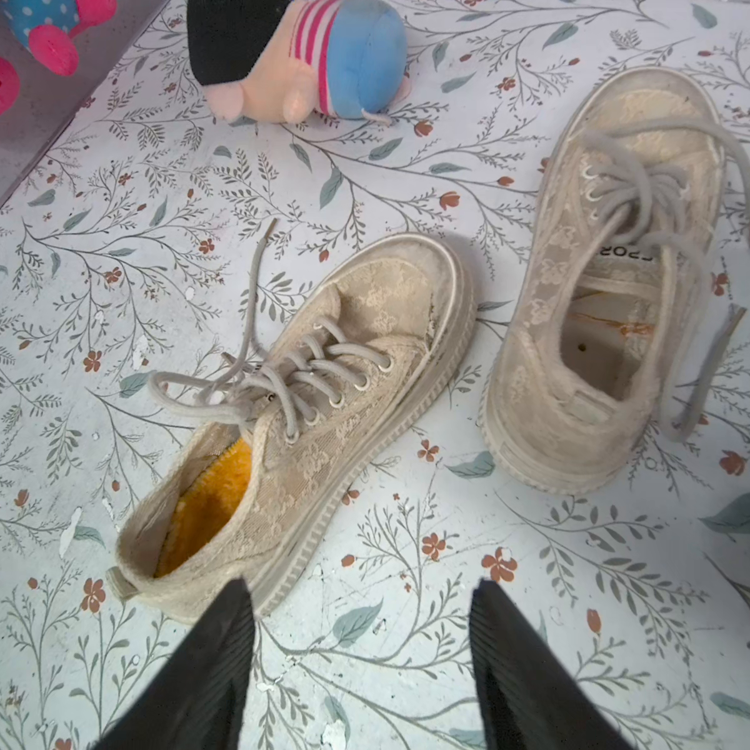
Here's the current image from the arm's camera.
Q: A person facing the same way as the camera: which side of the fuzzy orange insole located at (210, 501) is the shoe located at (614, 295) on for them, left or right? Return JSON.
A: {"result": "right"}
Q: If someone behind the camera can't find the fuzzy orange insole located at (210, 501), should I say check to the left or right of the shoe located at (614, 295)? Return JSON.
A: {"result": "left"}
